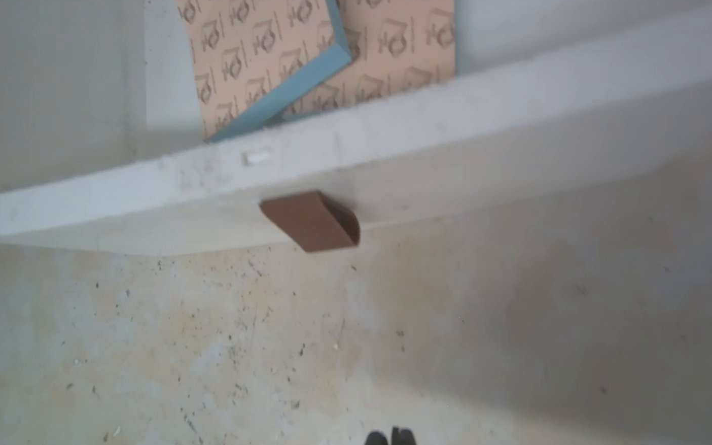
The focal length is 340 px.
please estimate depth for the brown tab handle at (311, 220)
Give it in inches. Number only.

4.2

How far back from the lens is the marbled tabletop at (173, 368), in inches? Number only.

7.4

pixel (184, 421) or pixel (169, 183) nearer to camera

pixel (169, 183)

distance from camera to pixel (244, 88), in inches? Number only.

6.2

